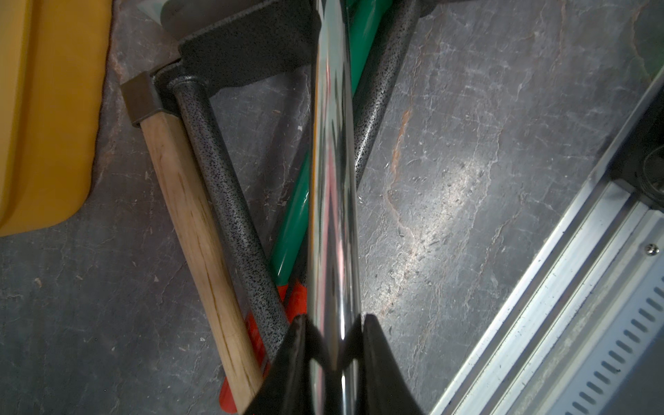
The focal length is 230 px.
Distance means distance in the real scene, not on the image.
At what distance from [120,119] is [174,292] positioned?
0.509 ft

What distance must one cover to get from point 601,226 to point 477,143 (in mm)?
131

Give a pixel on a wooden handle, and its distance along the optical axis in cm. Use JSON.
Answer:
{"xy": [193, 222], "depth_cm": 17.7}

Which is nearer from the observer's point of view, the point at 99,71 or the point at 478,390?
the point at 99,71

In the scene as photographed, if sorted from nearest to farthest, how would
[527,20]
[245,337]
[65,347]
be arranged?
1. [245,337]
2. [527,20]
3. [65,347]

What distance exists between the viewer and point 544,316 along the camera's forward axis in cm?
21.1

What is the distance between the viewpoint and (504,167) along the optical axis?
0.20 meters

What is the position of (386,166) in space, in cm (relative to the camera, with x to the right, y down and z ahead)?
(4.7, -3.0, 20.7)

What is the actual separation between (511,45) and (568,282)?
0.668 ft

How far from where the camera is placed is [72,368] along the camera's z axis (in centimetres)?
22.1

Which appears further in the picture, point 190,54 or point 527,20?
point 527,20

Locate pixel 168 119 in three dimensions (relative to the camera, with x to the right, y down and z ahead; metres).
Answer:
(-0.126, -0.059, 0.176)

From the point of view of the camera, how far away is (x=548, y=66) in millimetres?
201

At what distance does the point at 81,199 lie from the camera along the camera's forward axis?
0.20 meters

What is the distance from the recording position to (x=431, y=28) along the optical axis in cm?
20.1

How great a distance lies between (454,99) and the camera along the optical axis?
20.3cm

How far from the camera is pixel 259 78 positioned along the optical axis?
0.20 m

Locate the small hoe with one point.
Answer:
(332, 180)

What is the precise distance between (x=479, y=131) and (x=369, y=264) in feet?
0.48
